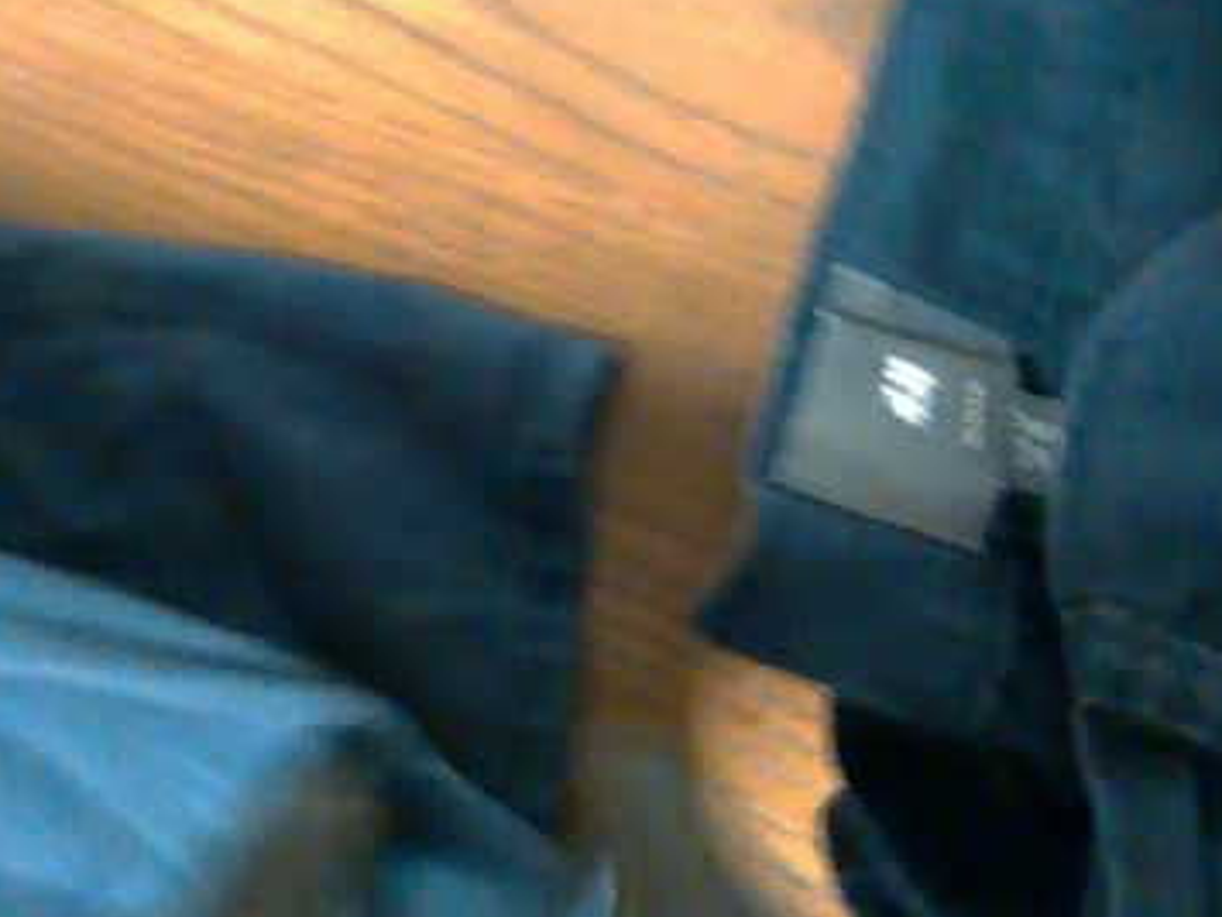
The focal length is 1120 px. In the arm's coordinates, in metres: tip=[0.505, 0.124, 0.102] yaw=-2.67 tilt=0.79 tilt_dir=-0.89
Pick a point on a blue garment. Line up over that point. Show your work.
Blue garment: pixel (114, 551)
Spot straight below the gripper: (606, 807)
Gap right in the picture ≈ -0.095 m
Gap up in the picture ≈ 0.047 m
Picture right, in the arm's axes = (cos(yaw), sin(yaw)) = (cos(-2.67), sin(-2.67)) = (-0.891, -0.454)
Picture up, in the arm's axes = (-sin(yaw), cos(yaw)) = (0.454, -0.891)
Move = gap right · picture right + gap up · picture up = -0.095 · (-0.891, -0.454) + 0.047 · (0.454, -0.891) = (0.106, 0.001) m
Target = tip + move = (0.505, 0.124) + (0.106, 0.001) = (0.611, 0.125) m
Length of the move = √(0.106² + 0.001²) = 0.106 m
Already lined up (within 0.02 m)? 0.106 ≥ 0.02, so no
